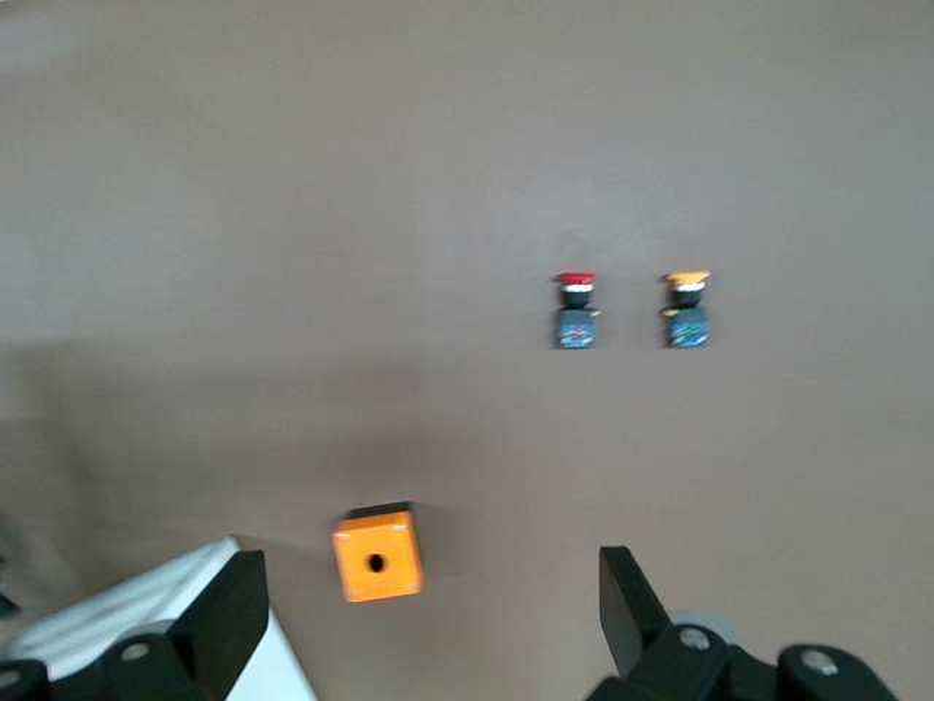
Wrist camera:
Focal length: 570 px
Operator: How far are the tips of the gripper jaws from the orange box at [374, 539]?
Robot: 44.4cm
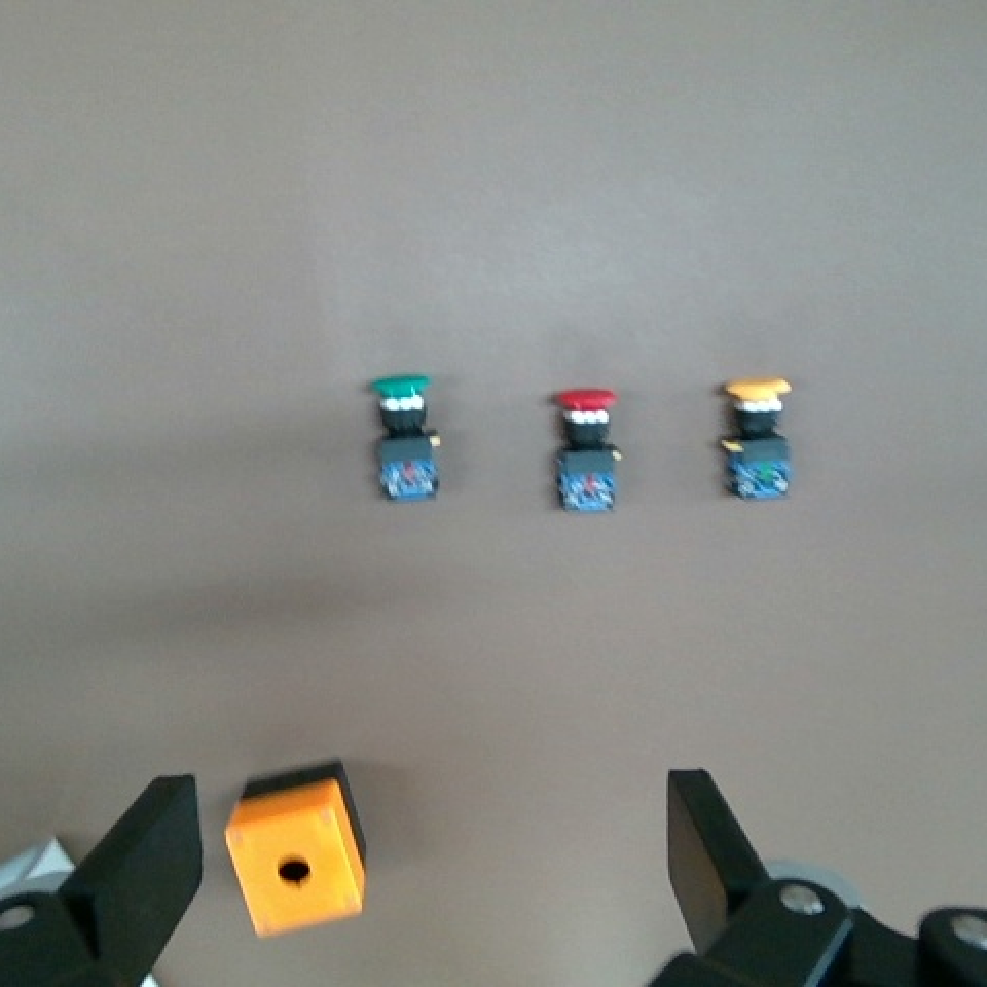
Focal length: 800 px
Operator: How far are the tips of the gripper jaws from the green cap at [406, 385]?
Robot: 36.1cm
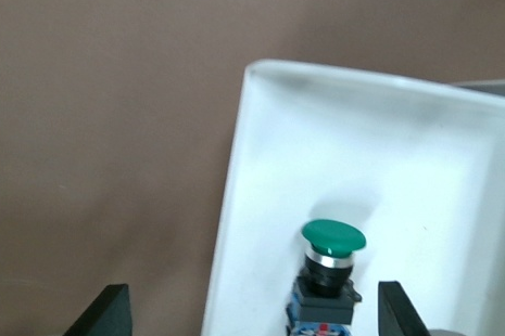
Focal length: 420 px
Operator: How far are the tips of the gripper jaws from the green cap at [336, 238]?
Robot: 9.1cm
